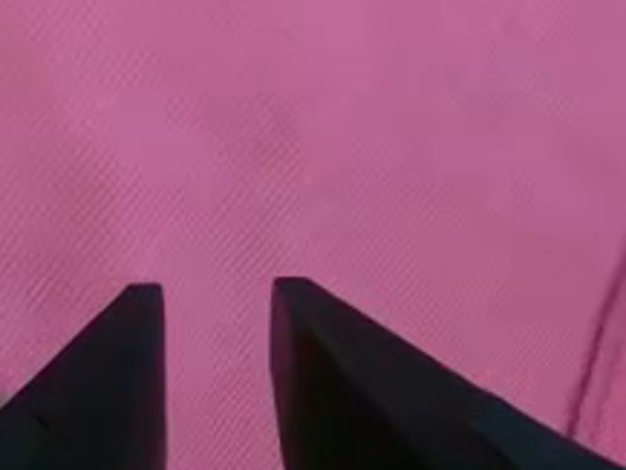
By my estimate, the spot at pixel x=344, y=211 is 245 millimetres from the camera.
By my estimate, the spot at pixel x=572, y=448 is 72 millimetres from the camera.
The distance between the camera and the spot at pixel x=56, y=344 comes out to 217 millimetres.
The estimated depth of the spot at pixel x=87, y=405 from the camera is 72 millimetres.
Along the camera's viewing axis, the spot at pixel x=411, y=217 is 253 millimetres out.
